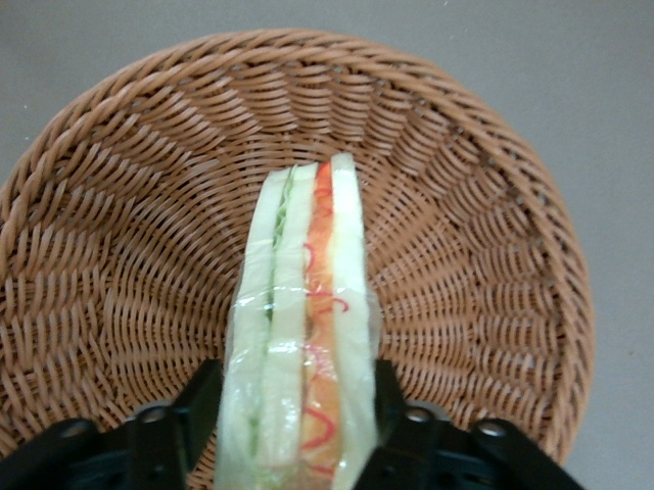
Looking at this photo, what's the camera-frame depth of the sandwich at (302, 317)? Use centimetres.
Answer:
13.8 centimetres
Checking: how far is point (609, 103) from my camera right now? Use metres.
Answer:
0.237 metres
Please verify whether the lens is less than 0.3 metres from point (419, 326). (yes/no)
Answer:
Yes
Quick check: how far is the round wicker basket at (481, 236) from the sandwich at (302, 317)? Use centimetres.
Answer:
12.3 centimetres
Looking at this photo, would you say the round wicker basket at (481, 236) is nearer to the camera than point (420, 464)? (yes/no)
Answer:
No
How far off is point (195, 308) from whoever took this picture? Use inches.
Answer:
8.8 inches
